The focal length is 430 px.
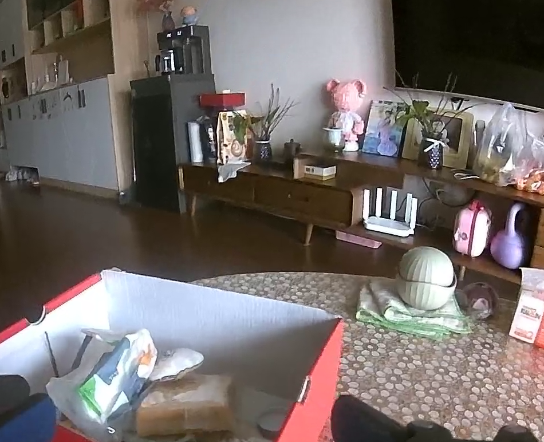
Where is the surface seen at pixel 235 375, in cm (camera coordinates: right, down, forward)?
(-3.6, 16.2, 42.7)

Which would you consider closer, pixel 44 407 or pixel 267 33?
pixel 44 407

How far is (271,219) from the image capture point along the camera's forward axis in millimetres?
2583

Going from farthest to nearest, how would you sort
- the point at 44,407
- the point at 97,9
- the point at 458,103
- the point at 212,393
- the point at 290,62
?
the point at 97,9 > the point at 290,62 > the point at 458,103 > the point at 212,393 > the point at 44,407

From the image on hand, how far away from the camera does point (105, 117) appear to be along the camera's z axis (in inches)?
117.31

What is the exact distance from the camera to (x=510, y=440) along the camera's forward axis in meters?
0.076

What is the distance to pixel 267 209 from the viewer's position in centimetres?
227.7

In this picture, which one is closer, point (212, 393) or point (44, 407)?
point (44, 407)

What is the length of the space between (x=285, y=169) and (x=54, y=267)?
1.345m

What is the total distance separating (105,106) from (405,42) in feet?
7.020

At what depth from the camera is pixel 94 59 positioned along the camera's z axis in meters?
3.279

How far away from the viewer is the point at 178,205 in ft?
8.804

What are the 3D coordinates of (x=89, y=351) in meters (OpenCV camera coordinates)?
(-0.164, 0.116, 0.346)

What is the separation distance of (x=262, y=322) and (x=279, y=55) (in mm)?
2242

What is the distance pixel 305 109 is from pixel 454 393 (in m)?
2.093

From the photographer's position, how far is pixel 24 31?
357.5 centimetres

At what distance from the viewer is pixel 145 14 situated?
111.17 inches

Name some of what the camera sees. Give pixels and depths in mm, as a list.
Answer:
- long wooden sideboard (296, 194): 2137 mm
- folded green cloth (405, 311): 573 mm
- black wall-mounted television (514, 31): 1492 mm
